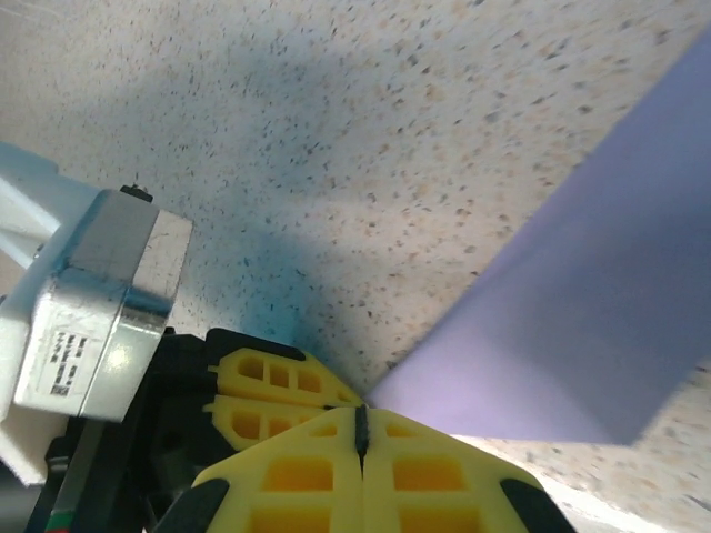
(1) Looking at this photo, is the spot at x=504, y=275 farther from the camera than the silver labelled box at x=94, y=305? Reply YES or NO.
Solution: YES
